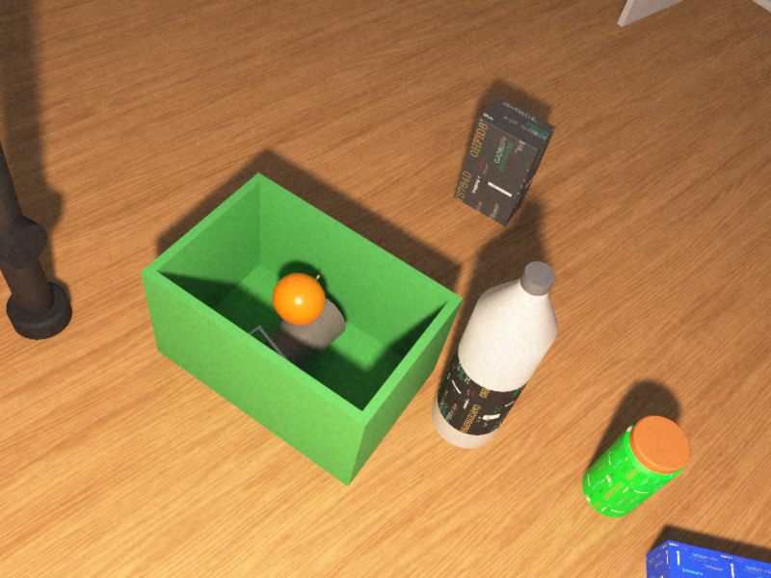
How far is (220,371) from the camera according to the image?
0.85 meters

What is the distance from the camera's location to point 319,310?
0.87 meters

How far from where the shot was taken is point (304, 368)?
3.092 feet

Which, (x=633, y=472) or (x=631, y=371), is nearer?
(x=633, y=472)

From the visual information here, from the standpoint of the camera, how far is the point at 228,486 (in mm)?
843

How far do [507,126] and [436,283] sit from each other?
0.31 meters

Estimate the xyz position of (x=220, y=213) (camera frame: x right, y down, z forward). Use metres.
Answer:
(-0.195, -0.089, 0.857)

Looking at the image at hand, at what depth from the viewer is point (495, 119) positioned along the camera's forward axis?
3.387ft

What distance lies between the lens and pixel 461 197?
1.15 meters

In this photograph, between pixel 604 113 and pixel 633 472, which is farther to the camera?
pixel 604 113

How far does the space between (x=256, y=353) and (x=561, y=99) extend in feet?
2.81

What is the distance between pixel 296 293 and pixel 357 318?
0.480 ft

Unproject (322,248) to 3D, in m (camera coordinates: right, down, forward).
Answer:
(-0.079, -0.051, 0.911)

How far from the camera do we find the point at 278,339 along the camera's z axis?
2.912ft

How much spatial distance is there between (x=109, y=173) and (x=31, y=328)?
0.980ft

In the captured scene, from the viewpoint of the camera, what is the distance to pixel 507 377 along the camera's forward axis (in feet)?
2.50

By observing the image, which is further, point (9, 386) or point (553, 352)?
point (553, 352)

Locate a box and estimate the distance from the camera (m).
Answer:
[502, 160], 1.055 m
